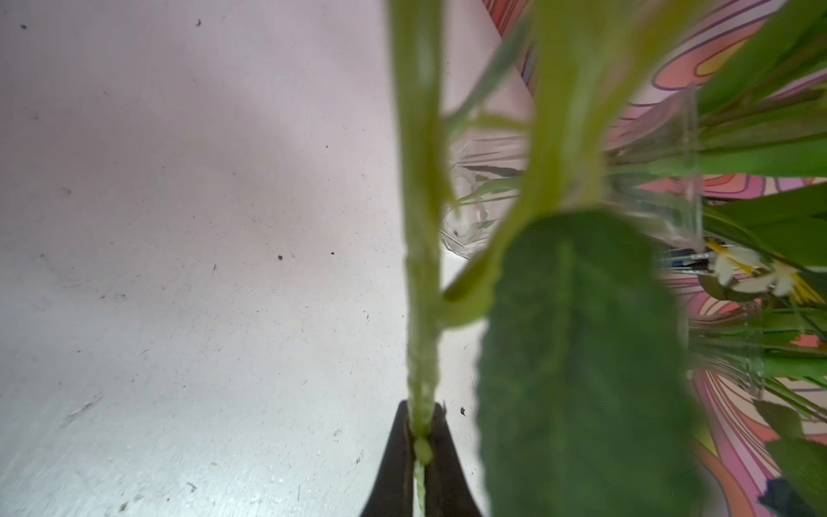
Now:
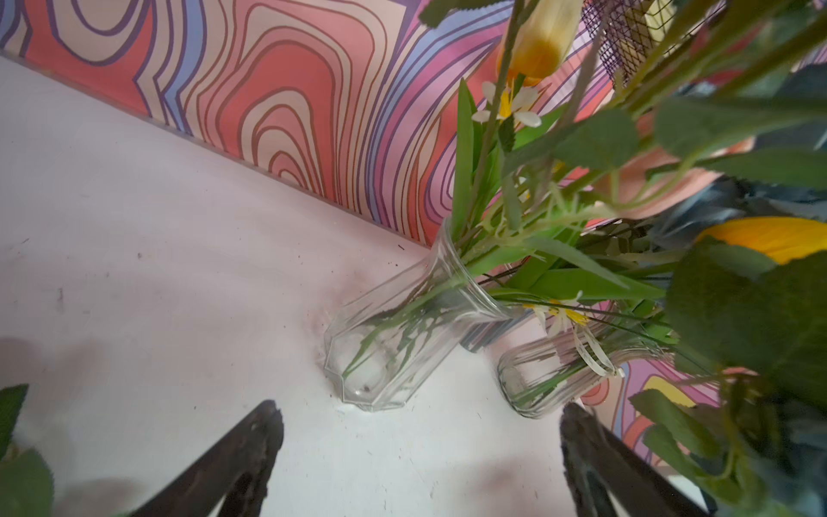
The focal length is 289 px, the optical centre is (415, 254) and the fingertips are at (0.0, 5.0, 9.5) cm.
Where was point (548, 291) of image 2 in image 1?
[777, 242]
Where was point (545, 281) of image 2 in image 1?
[785, 229]
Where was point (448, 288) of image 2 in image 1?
[641, 173]
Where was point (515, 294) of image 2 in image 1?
[723, 223]
